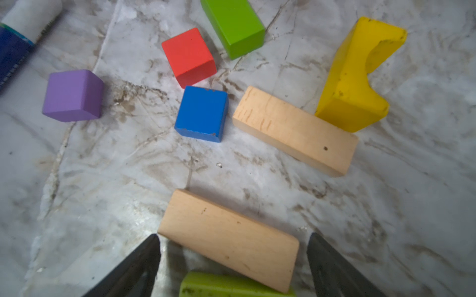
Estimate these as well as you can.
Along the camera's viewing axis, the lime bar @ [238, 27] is 12.2 cm out.
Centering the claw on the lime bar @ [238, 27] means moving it 0.5 cm to the right and 10.6 cm up.
